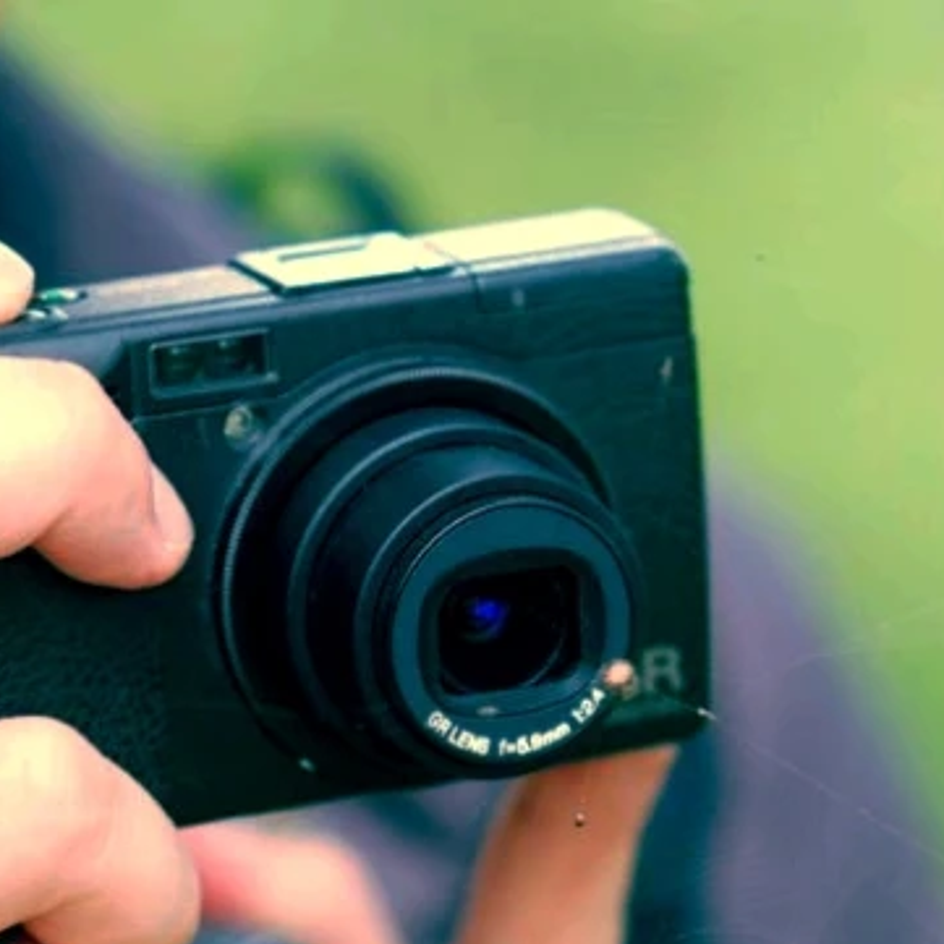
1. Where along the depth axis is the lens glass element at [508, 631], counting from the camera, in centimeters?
Around 49.9 cm.
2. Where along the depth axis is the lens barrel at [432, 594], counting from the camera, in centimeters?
Around 48.3 cm.
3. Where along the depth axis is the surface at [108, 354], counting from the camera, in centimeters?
Around 49.0 cm.
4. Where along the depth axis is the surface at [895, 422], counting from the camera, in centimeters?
Around 54.3 cm.
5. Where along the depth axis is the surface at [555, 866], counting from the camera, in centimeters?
Around 56.0 cm.
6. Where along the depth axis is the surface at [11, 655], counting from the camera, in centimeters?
Around 49.1 cm.
